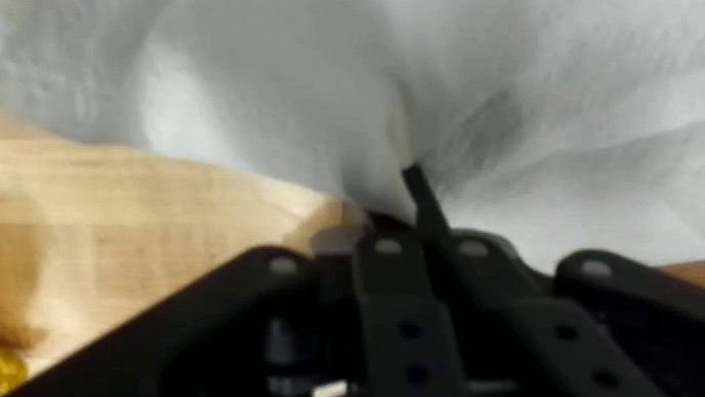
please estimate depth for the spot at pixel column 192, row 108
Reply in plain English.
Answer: Close to 14.3 centimeters.
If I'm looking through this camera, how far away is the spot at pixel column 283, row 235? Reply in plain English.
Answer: It's about 18.7 centimeters away.
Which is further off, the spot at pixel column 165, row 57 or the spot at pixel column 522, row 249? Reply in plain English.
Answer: That would be the spot at pixel column 522, row 249.
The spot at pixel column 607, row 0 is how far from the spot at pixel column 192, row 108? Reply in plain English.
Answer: About 7.9 centimeters.
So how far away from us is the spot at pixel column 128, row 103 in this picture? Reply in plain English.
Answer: Around 14.7 centimeters.
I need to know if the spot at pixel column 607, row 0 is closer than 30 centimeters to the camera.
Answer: yes
